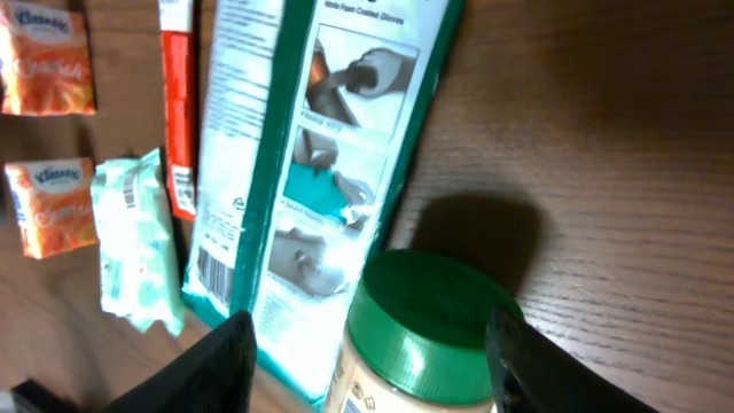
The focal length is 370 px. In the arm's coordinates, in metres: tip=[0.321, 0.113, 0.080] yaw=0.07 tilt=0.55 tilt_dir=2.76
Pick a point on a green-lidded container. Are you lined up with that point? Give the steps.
Green-lidded container: at (427, 298)
Going straight down, the gripper lands at: (451, 253)
Gap right in the picture: about -0.001 m
Gap up in the picture: about -0.009 m
Picture right, in the arm's axes = (cos(yaw), sin(yaw)) = (cos(0.07), sin(0.07)) = (0.998, 0.070)
Picture up, in the arm's axes = (-sin(yaw), cos(yaw)) = (-0.070, 0.998)
Move = gap right * picture right + gap up * picture up = -0.001 * (0.998, 0.070) + (-0.009) * (-0.070, 0.998) = (0.000, -0.009) m
Goal = tip + move = (0.321, 0.113) + (0.000, -0.009) = (0.321, 0.104) m
Length of the move = sqrt(0.000^2 + (-0.009)^2) = 0.009 m
Lined up (within 0.02 m)? 0.009 < 0.02, so yes
